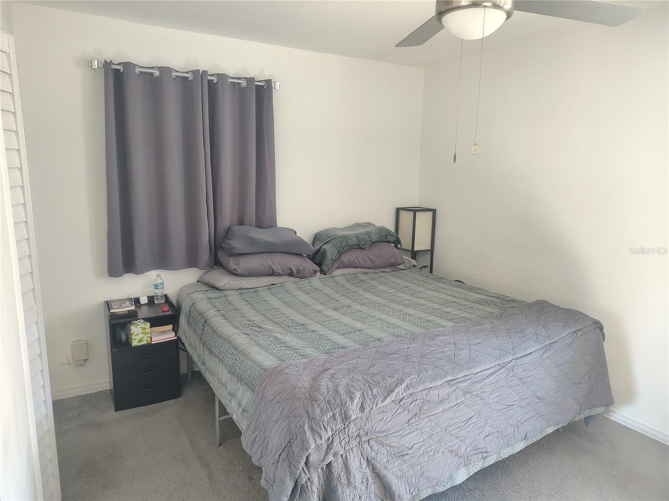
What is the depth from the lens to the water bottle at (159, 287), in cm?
326.1
